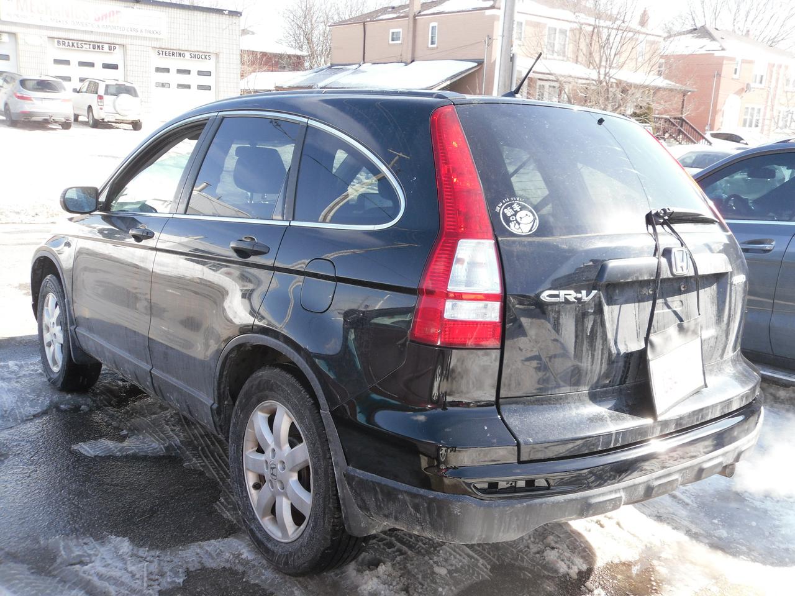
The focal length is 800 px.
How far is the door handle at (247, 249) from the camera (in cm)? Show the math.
Opposite edges: (234, 253), (268, 245)
Actual size ~ 11.6 cm
Apparent size = sqrt((268 - 234)**2 + (253 - 245)**2) = 35 px
Distance = focal length * actual size / apparent size = 800 * 11.6 / 35 = 265.1 cm
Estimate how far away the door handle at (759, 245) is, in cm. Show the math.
Opposite edges: (740, 247), (774, 245)
Actual size ~ 18.5 cm
Apparent size = sqrt((774 - 740)**2 + (247 - 245)**2) = 34 px
Distance = focal length * actual size / apparent size = 800 * 18.5 / 34 = 435.3 cm
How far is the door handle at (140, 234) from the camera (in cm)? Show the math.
Opposite edges: (131, 237), (152, 230)
Actual size ~ 9.4 cm
Apparent size = sqrt((152 - 131)**2 + (237 - 230)**2) = 22 px
Distance = focal length * actual size / apparent size = 800 * 9.4 / 22 = 341.8 cm
